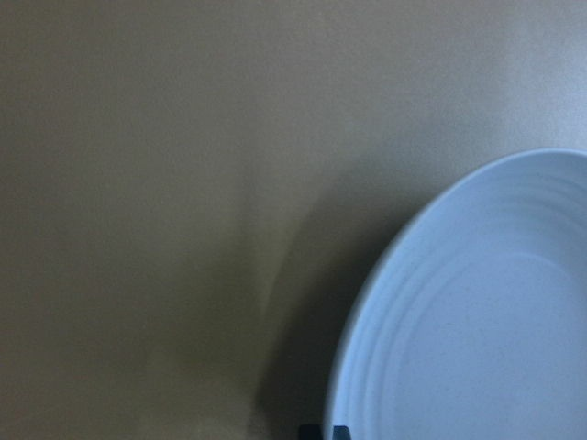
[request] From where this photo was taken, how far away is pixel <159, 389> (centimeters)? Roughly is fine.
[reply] 15 cm.
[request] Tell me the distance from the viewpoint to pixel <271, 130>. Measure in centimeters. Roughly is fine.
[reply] 16 cm.
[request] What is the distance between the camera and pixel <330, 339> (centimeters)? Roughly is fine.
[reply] 17 cm.
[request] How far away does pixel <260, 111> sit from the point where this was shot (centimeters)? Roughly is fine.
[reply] 16 cm.
